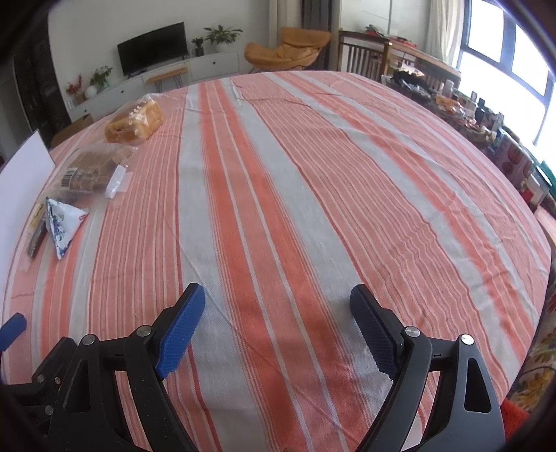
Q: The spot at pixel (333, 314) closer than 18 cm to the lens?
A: yes
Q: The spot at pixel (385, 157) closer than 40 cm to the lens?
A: yes
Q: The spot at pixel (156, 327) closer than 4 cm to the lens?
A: no
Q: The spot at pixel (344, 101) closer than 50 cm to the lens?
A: yes
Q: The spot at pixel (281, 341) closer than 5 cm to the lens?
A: no
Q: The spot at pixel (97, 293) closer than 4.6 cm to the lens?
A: no
